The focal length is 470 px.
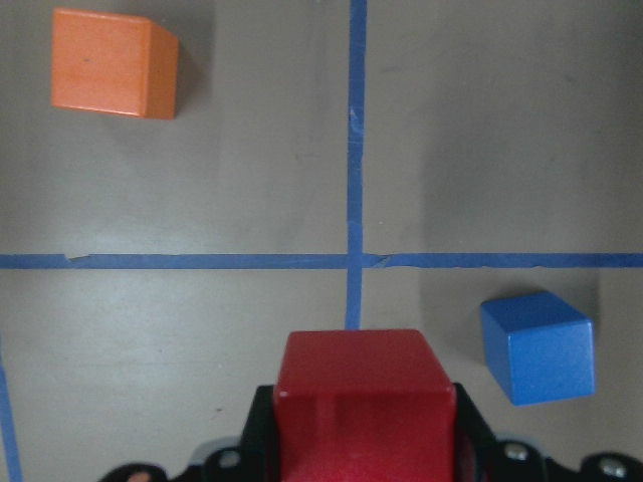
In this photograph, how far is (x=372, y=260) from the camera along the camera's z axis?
1.011ft

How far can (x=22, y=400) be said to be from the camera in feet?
1.083

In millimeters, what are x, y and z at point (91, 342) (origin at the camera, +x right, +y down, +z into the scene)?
(-159, 70, 321)

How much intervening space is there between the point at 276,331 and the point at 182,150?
134 millimetres

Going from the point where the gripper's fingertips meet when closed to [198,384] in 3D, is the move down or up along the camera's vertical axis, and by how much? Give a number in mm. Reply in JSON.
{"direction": "down", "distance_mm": 43}

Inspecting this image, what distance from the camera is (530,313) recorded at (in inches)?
11.30

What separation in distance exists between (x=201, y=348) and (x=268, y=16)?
218 mm

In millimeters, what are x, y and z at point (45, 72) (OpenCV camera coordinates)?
(-168, -102, 281)

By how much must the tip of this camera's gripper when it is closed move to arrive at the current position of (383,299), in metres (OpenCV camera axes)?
(0.028, -0.018, 0.154)

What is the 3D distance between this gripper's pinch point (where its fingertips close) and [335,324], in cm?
15.8

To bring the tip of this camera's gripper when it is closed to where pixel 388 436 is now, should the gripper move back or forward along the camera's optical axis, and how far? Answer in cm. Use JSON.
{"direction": "back", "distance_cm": 3.3}

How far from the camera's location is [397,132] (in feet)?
0.951

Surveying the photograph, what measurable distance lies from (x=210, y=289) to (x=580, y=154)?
253 millimetres

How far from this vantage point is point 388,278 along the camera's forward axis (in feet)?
1.020

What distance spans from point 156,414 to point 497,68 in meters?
0.324

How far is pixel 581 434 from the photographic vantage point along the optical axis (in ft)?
1.112

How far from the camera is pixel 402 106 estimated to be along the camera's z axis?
287mm

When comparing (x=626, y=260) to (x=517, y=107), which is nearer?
(x=517, y=107)

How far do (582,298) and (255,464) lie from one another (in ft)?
0.915

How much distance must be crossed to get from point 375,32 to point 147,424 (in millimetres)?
305

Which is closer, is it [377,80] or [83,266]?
[377,80]

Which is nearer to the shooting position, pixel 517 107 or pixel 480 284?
pixel 517 107

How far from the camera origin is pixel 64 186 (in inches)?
11.68

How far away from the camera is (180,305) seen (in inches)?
12.39

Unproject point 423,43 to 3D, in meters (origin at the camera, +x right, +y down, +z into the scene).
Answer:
(0.059, -0.118, 0.278)
